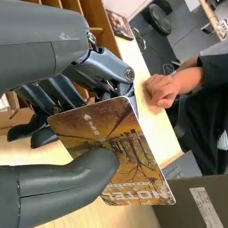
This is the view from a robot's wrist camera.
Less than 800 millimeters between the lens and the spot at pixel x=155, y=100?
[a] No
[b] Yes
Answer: [b]
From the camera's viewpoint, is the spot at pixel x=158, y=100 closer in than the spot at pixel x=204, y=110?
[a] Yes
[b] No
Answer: [a]
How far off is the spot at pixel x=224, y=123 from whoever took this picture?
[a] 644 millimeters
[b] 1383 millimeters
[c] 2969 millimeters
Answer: [a]
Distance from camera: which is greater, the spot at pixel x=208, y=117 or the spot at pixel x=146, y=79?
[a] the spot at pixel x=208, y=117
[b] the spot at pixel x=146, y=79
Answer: [a]
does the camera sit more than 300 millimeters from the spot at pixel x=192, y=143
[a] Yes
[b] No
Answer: [a]
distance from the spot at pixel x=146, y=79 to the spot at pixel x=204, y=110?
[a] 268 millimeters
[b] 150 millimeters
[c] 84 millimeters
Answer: [a]
